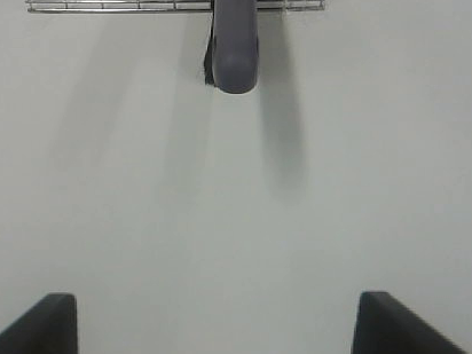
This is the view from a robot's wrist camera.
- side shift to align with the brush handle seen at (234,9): Right by 1.8 cm
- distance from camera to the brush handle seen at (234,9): 35.8 cm
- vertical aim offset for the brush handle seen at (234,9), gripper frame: Up by 4.6 cm
